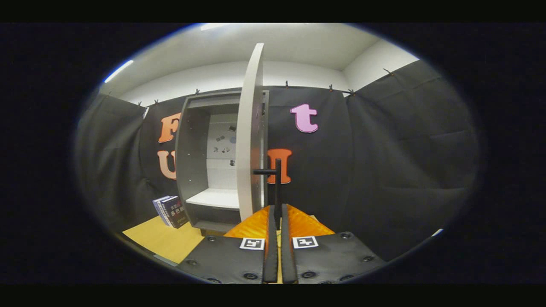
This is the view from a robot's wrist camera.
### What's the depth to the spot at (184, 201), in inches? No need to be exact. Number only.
22

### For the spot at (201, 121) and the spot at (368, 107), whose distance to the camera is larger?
spot at (368, 107)

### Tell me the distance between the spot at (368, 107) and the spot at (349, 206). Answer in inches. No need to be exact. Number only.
38

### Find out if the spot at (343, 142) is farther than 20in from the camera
yes

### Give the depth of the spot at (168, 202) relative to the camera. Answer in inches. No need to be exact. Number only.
24

